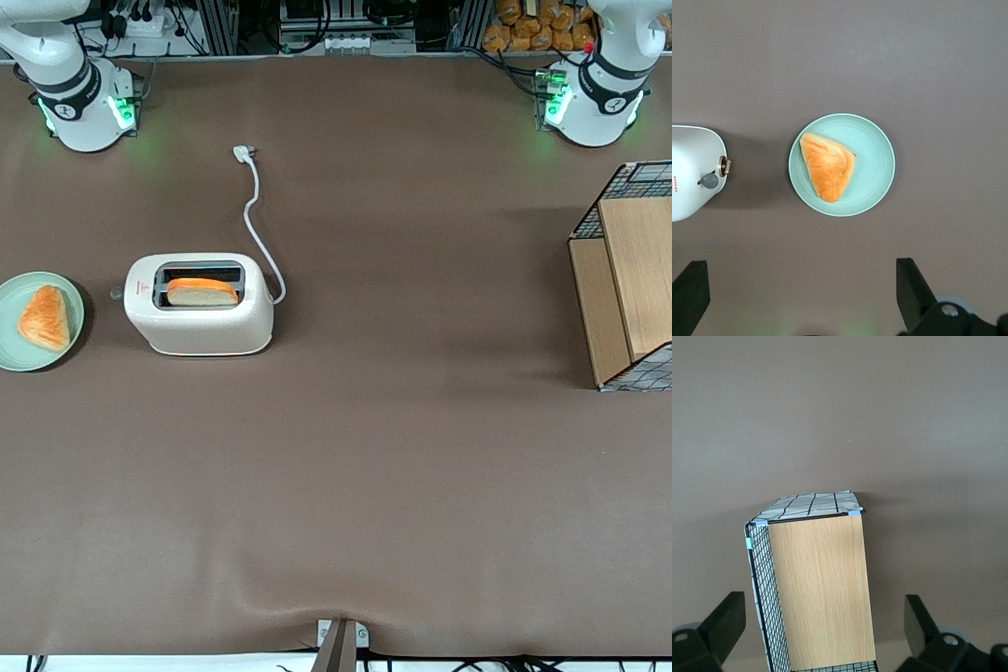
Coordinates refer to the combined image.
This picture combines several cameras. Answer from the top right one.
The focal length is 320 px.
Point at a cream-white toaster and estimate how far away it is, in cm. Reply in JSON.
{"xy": [681, 165], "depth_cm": 45.8}
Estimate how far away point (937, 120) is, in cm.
60.0
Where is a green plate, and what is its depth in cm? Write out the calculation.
Location: (875, 138)
Edge pixels: (788, 165), (895, 165)
Span in the image = 895 - 788 = 107 px
True span: about 20.0 cm
Distance from the camera = focal length * true span / span in the image = 320 * 20.0 / 107 = 59.8 cm
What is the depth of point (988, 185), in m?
0.622
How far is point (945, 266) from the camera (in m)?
0.652
